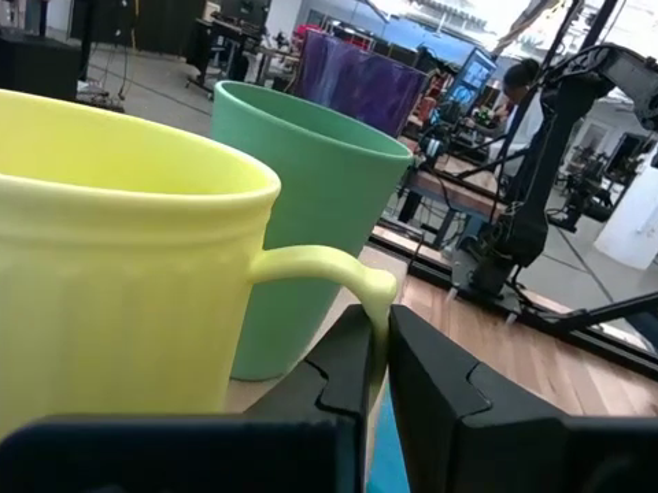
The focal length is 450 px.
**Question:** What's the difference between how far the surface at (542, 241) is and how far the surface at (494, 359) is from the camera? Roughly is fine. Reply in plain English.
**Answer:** Just about 103 mm.

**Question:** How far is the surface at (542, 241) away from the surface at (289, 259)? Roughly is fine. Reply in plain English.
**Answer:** 722 mm or so.

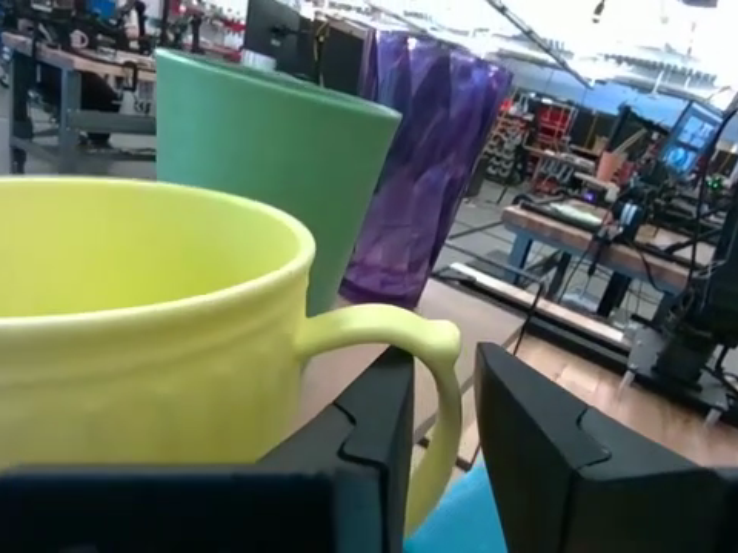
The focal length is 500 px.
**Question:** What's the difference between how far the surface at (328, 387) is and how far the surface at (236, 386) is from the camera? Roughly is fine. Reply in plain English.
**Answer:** Just about 140 mm.

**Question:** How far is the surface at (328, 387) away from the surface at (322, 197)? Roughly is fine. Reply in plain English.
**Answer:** 100 mm or so.

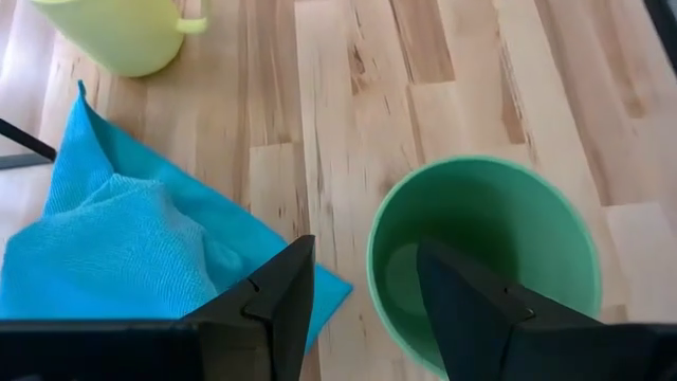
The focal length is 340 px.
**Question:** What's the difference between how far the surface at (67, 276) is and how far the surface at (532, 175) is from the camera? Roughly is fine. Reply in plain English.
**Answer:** Just about 65 mm.

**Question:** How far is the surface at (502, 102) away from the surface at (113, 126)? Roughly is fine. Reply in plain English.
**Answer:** 326 mm or so.

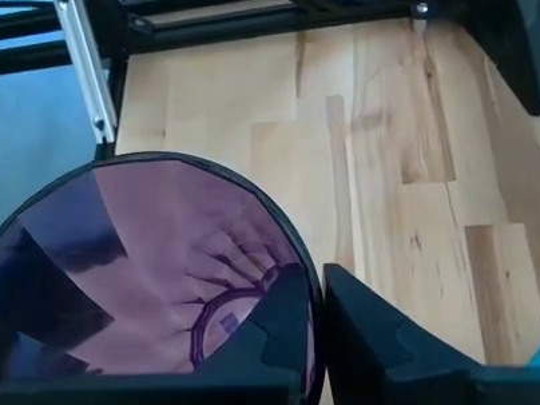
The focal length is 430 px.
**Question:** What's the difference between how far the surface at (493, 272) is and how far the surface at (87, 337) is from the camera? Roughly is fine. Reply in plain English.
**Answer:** Just about 192 mm.

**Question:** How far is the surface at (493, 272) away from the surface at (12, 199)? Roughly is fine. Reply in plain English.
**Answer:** 1620 mm or so.

